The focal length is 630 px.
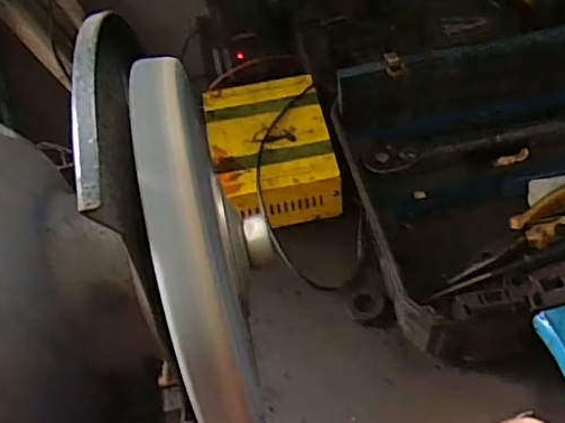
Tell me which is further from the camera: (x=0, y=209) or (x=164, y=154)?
(x=0, y=209)

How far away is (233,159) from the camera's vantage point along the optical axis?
2.309 feet

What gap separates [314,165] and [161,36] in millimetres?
556

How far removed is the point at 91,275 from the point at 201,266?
6.2 cm

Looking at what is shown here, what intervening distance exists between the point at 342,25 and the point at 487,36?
0.213 m

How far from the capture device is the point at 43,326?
0.190 metres

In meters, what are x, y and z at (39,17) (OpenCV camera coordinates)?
(-0.364, -0.292, 0.959)

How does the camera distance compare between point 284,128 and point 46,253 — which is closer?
point 46,253

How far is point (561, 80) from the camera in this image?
0.726 m

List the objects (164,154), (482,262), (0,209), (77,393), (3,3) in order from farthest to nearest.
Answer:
1. (3,3)
2. (482,262)
3. (77,393)
4. (0,209)
5. (164,154)

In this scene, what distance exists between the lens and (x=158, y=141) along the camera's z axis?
0.553 ft

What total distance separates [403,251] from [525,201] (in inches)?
6.17

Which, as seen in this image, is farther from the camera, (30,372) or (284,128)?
(284,128)

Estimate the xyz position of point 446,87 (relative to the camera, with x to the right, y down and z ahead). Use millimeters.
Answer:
(194, -146, 735)

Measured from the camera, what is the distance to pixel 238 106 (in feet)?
2.472

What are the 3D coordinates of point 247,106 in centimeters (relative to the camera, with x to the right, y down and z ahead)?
(-4.2, -12.5, 75.5)

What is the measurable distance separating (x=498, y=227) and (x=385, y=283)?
0.160m

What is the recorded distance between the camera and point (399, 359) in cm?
62.8

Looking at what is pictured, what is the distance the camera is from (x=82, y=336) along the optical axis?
0.673 feet

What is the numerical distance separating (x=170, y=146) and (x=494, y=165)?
2.001ft

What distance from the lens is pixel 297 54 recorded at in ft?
2.818

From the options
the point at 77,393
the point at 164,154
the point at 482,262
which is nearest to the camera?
the point at 164,154

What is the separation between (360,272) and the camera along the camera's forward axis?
680mm
